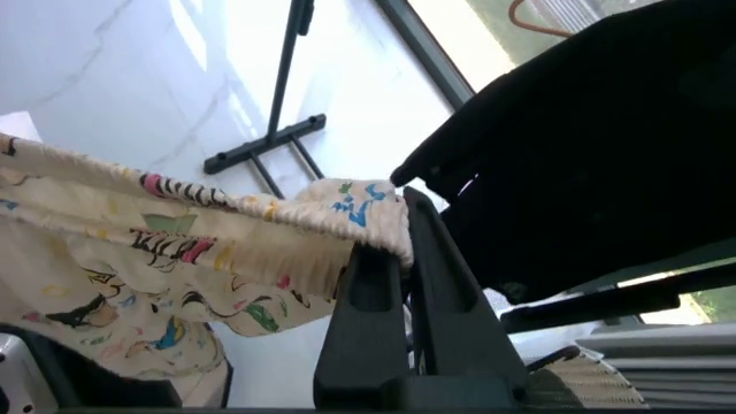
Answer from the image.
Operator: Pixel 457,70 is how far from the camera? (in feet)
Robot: About 4.7 feet
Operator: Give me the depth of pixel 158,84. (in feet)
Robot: About 3.4 feet
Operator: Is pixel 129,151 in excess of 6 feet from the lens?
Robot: No
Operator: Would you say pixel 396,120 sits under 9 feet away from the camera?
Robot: Yes
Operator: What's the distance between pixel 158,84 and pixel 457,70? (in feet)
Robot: About 3.3 feet
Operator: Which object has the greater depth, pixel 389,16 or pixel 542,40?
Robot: Pixel 389,16
